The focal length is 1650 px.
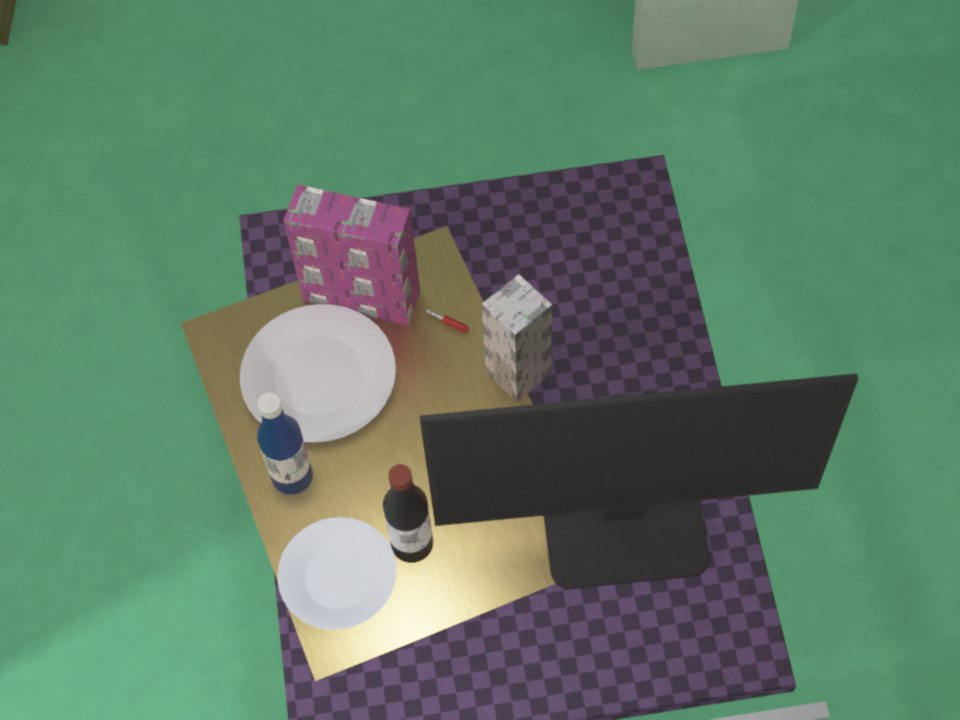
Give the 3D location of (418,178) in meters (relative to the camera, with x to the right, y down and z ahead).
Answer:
(-0.126, -0.371, 3.379)

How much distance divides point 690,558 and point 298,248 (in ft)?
2.31

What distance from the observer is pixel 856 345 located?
3165 millimetres

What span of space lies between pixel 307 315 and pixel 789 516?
3.407 feet

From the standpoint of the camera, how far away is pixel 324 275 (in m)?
2.41

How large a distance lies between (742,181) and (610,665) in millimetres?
1419

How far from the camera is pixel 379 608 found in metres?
2.24

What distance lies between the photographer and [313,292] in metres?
2.46

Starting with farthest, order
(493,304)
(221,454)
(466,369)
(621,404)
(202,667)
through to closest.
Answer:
(221,454) > (202,667) > (466,369) > (493,304) > (621,404)

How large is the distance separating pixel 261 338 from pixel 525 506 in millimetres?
513

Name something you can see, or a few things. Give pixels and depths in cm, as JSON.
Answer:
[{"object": "bottle", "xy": [407, 517], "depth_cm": 216.2}, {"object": "box", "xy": [353, 253], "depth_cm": 232.7}]

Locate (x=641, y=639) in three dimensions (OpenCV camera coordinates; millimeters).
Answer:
(218, 378, 2231)

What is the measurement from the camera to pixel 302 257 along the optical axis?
7.802 ft

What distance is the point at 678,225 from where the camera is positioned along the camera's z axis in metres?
2.54

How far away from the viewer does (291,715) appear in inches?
86.49

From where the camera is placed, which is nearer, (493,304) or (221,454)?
(493,304)

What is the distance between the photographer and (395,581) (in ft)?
7.41

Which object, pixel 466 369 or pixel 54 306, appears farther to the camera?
pixel 54 306
